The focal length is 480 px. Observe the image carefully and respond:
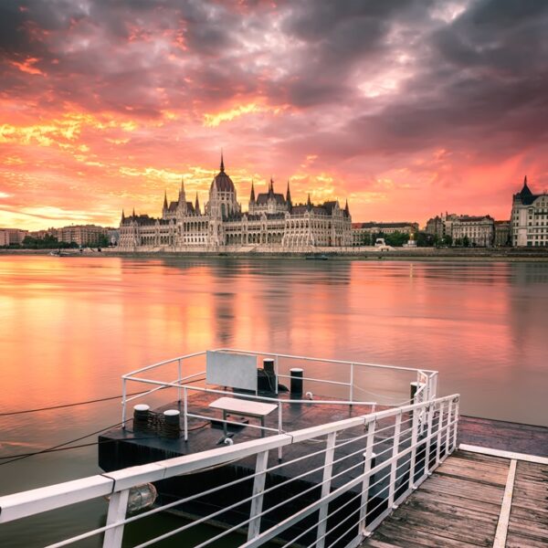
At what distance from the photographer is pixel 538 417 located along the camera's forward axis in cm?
1415

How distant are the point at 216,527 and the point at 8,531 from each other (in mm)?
3439

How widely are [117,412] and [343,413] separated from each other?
725cm

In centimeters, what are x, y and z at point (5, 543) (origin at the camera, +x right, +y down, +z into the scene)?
(-421, 424, 752)

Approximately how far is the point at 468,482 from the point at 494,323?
1097 inches

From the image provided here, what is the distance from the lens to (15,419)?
515 inches

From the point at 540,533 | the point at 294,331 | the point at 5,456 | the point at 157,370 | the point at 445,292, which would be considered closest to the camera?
the point at 540,533

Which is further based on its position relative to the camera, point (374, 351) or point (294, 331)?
point (294, 331)

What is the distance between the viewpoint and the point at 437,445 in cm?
741

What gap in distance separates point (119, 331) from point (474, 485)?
83.7ft

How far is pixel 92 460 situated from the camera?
34.2 ft

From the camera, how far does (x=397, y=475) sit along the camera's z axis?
7.03m

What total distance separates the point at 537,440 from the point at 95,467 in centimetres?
889

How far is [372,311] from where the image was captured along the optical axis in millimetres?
38250

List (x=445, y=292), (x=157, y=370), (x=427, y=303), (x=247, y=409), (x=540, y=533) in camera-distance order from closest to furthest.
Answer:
(x=540, y=533) → (x=247, y=409) → (x=157, y=370) → (x=427, y=303) → (x=445, y=292)

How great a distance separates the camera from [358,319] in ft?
112

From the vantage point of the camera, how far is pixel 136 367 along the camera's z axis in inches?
780

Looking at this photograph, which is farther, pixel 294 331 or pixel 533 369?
pixel 294 331

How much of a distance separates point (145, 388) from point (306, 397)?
7508 millimetres

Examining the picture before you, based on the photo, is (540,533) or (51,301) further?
(51,301)

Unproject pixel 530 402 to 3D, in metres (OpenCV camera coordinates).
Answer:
(8.27, 4.14, 15.46)

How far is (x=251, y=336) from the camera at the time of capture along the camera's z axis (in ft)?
88.3

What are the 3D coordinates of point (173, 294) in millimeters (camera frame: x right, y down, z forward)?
(-10910, 2242, 52219)
